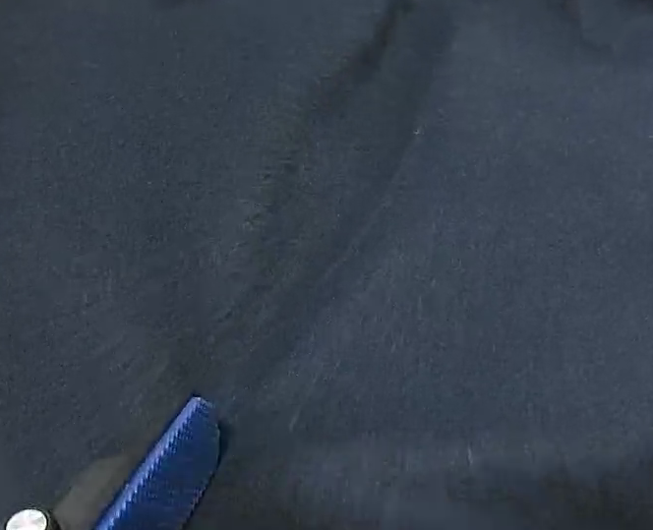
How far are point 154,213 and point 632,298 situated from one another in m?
0.118

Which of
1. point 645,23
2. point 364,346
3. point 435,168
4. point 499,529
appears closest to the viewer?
point 499,529

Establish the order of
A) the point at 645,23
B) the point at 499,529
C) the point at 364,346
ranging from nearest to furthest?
1. the point at 499,529
2. the point at 364,346
3. the point at 645,23

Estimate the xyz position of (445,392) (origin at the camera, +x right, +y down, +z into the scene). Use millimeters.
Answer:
(24, 26, 120)

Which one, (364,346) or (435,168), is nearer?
(364,346)

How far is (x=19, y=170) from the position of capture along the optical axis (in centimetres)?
14.7

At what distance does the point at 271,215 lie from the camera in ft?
0.487

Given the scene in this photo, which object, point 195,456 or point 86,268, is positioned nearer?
point 195,456

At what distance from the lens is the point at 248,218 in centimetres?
14.7

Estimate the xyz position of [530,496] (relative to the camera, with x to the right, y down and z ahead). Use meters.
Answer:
(0.037, 0.044, 0.104)

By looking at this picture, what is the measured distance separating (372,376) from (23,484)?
79 millimetres

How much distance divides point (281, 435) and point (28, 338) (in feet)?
0.205

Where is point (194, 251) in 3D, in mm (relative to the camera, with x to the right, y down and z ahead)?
(-32, -3, 141)

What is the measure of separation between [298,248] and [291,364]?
31 millimetres

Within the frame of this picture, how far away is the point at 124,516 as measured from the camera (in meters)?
0.080

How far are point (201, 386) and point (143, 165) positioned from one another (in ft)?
0.202

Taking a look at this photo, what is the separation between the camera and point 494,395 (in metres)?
0.119

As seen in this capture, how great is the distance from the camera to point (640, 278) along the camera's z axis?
0.134 metres

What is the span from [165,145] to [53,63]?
5.1 centimetres

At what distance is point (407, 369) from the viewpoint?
0.125m

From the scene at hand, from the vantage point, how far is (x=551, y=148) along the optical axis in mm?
166

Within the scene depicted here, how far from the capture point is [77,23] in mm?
173

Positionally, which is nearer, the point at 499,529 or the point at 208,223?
the point at 499,529
